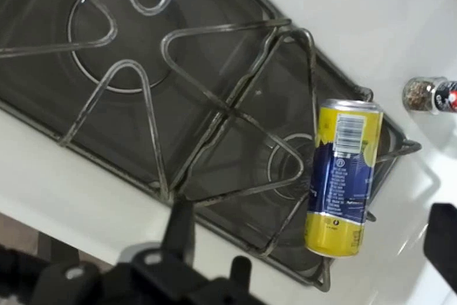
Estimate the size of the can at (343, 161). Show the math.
Real span ≈ 14.5 cm
Endpoints: (329, 256), (353, 101)
Span in the image = √((353 - 329)² + (256 - 101)²) = 157 px
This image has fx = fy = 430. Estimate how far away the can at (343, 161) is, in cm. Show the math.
Distance = focal length · real span / span in the image = 430 · 14.5 / 157 = 39.7 cm
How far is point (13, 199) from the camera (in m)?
0.36
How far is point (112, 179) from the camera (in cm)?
39.7
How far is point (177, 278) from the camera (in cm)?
10.6
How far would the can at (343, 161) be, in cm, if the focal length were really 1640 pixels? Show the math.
Distance = focal length · real span / span in the image = 1640 · 14.5 / 157 = 151.5 cm
